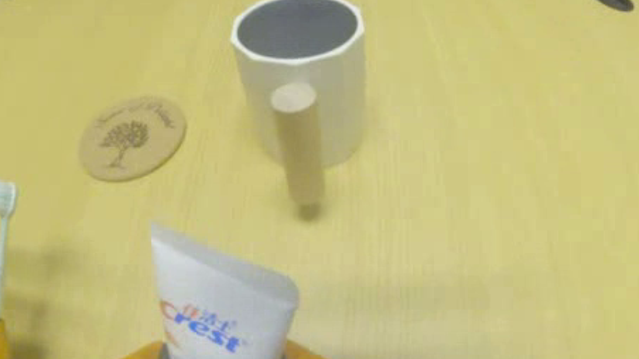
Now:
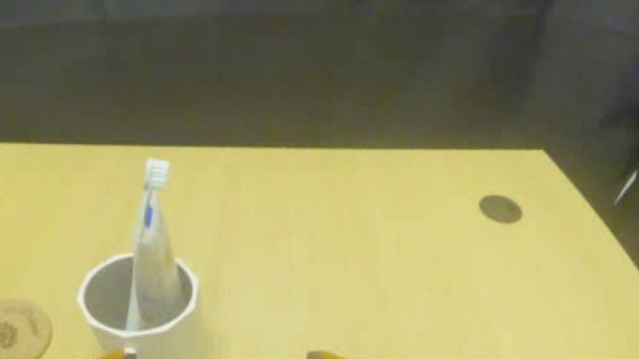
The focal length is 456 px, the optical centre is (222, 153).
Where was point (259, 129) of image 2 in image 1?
out of view
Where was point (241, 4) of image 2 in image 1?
out of view
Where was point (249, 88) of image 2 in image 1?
out of view
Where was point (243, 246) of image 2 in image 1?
[373, 27]
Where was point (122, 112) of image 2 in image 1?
out of view
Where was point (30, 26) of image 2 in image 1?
out of view
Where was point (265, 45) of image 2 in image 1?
out of view
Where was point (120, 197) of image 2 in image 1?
out of view
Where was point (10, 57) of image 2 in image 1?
out of view
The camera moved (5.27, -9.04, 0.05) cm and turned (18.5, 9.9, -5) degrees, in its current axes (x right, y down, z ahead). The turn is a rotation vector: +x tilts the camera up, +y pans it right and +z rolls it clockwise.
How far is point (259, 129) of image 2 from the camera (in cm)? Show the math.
Same point in image 1: out of view, so can't triangulate
Depth ≈ 67.0 cm
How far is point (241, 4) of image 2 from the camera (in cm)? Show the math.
Same point in image 1: out of view, so can't triangulate
Depth ≈ 58.6 cm
